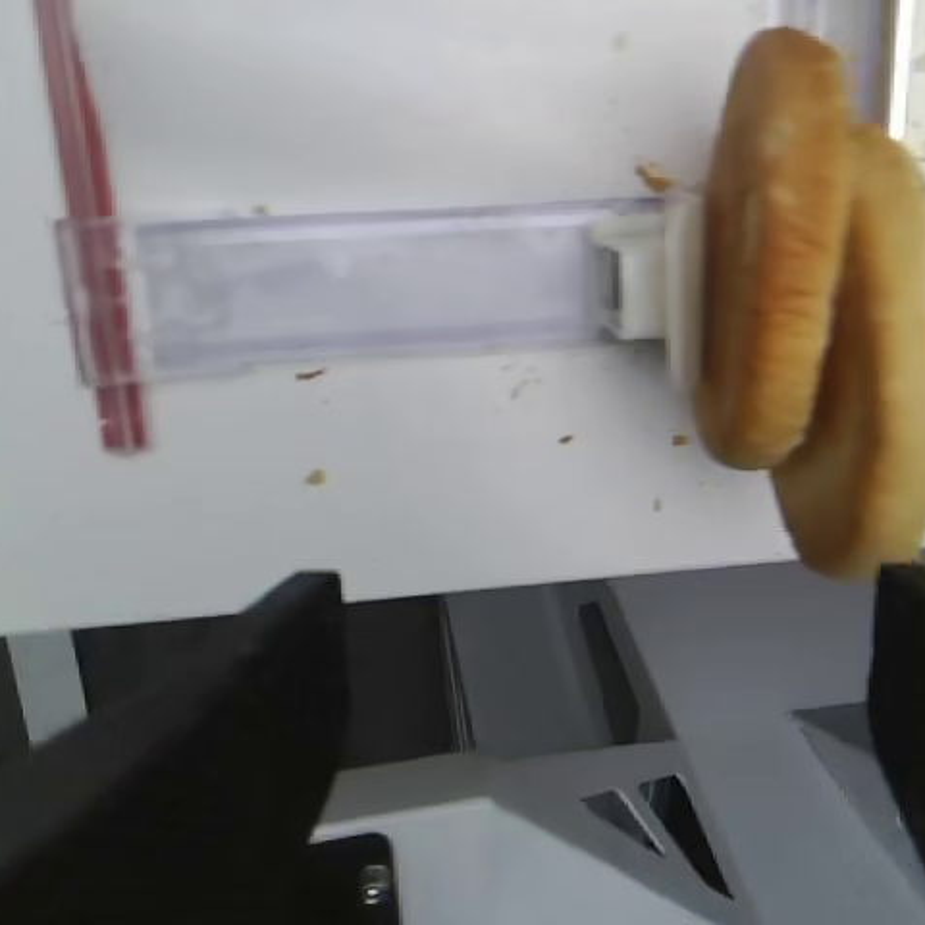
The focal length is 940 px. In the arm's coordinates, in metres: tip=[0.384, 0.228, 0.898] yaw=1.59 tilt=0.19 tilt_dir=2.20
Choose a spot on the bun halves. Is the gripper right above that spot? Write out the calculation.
Bun halves: at (816, 290)
Where the gripper would land: (523, 394)
Offset right in the image ~ 0.041 m
Offset up in the image ~ 0.038 m
Image right, in the arm's axes = (cos(yaw), sin(yaw)) = (cos(1.59), sin(1.59)) = (-0.019, 1.000)
Image up, in the arm's axes = (-sin(yaw), cos(yaw)) = (-1.000, -0.019)
Move = offset right * image right + offset up * image up = 0.041 * (-0.019, 1.000) + 0.038 * (-1.000, -0.019) = (-0.039, 0.040) m
New position = tip + move = (0.384, 0.228) + (-0.039, 0.040) = (0.345, 0.268) m
Length of the move = sqrt((-0.039)**2 + 0.040**2) = 0.056 m
Lined up (within 0.02 m)? 0.056 >= 0.02, so no
